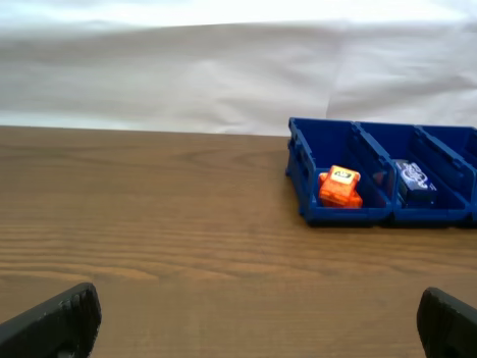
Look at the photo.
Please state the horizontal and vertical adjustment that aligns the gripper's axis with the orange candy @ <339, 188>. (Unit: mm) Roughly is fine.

87 to the right, 108 down

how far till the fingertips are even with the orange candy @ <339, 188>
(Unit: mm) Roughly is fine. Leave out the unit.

290

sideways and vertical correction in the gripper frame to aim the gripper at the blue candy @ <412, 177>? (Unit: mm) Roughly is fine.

188 to the right, 111 down

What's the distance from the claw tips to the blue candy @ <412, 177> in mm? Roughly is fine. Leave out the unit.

396

